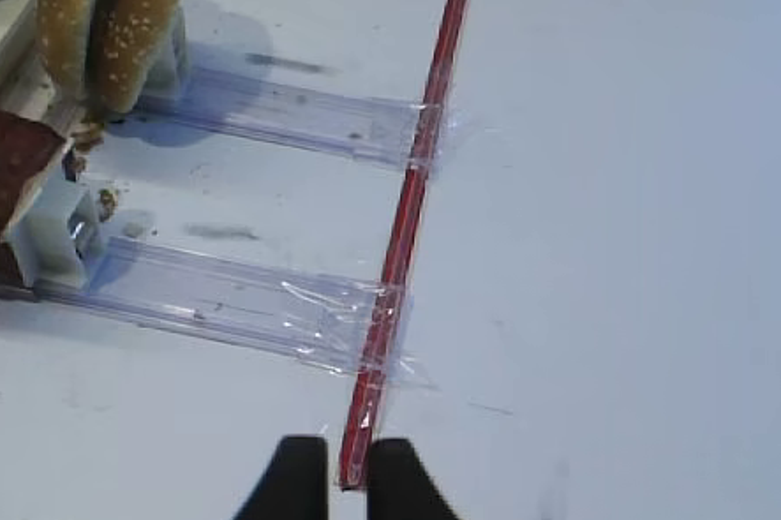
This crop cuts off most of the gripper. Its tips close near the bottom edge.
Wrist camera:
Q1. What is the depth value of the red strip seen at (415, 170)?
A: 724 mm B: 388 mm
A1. B

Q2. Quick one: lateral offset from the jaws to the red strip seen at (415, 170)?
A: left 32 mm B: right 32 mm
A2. B

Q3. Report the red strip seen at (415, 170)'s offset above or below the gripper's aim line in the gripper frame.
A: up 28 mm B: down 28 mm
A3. B

